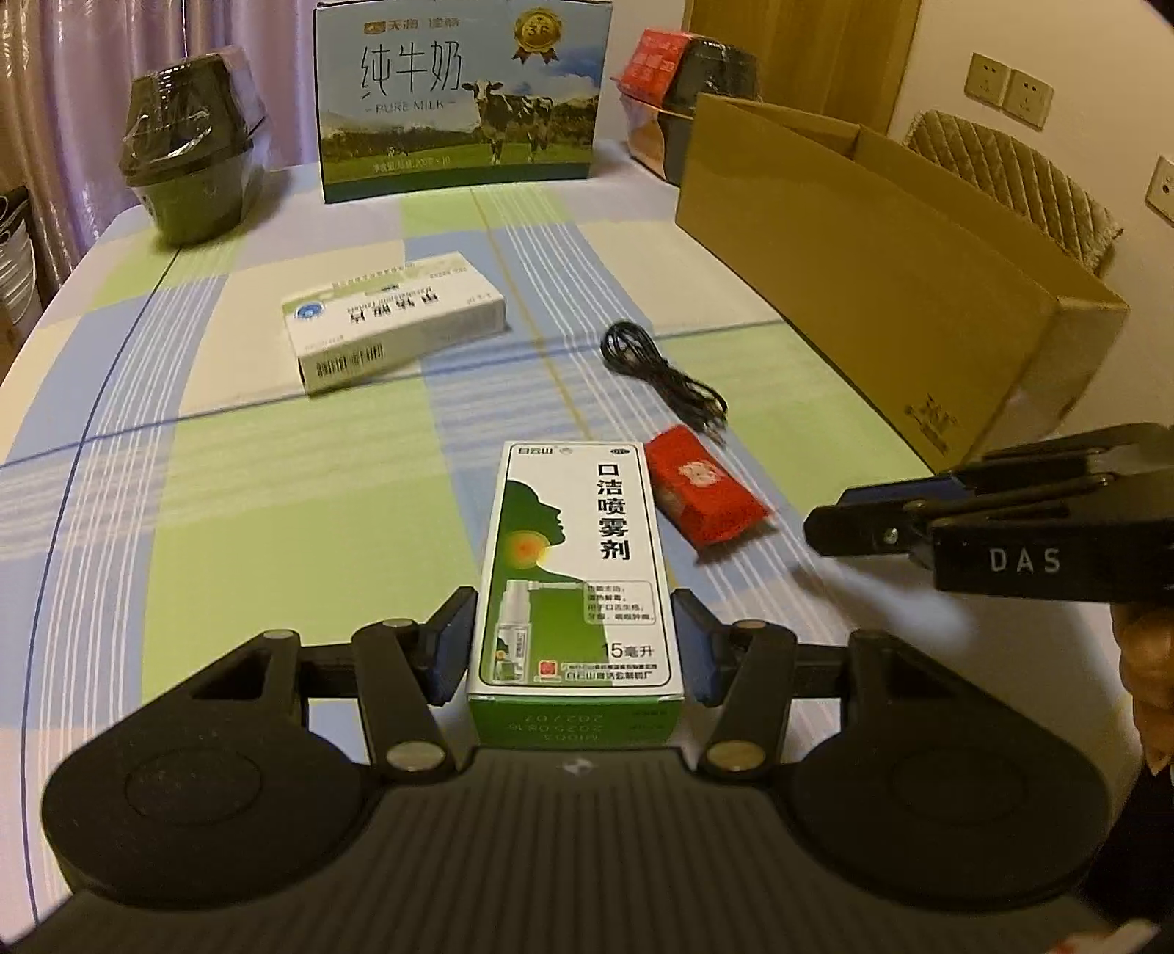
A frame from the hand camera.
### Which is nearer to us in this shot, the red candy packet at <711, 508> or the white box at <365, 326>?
The red candy packet.

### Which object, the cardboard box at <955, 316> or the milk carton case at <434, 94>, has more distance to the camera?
The milk carton case.

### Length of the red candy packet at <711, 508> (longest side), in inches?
2.2 inches.

